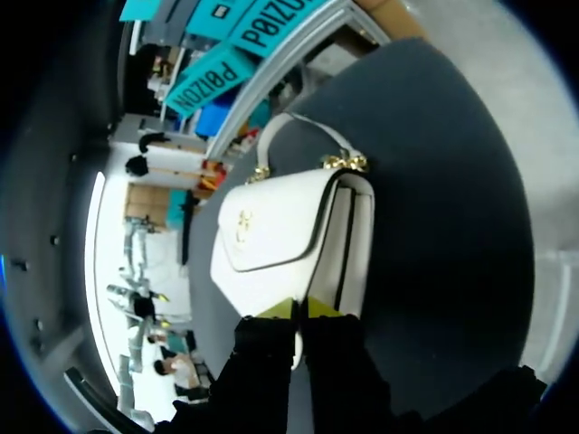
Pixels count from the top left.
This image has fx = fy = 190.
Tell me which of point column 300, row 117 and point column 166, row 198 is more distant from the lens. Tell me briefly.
The more distant is point column 166, row 198.
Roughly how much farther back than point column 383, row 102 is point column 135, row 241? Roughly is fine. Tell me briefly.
About 171 cm further away.
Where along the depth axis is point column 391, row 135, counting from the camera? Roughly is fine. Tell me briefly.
Point column 391, row 135 sits about 13 cm away.
